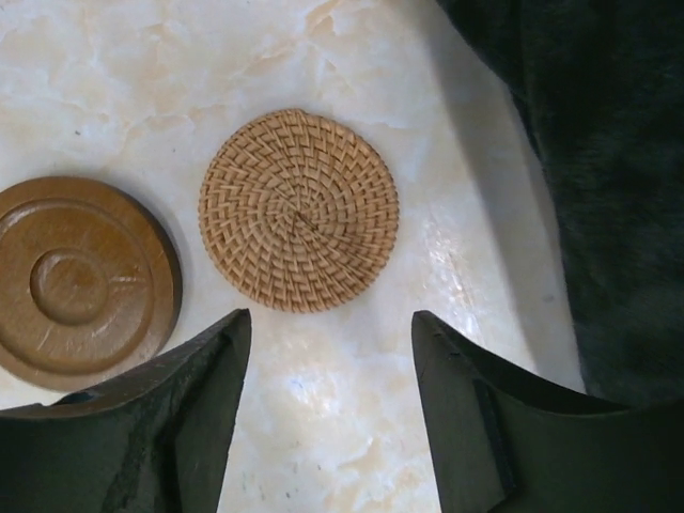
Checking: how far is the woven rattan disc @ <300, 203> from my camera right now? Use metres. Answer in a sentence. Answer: The woven rattan disc @ <300, 203> lies at roughly 0.205 m from the camera.
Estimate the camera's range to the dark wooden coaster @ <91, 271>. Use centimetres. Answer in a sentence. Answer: Along the camera's viewing axis, the dark wooden coaster @ <91, 271> is 20.8 cm out.
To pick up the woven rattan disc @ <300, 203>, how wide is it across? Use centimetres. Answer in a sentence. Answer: To grasp the woven rattan disc @ <300, 203>, the gripper must open about 9.8 cm.
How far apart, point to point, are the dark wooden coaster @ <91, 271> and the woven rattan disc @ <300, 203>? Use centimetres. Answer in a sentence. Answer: Measured point to point, the dark wooden coaster @ <91, 271> and the woven rattan disc @ <300, 203> are 11.1 cm apart.
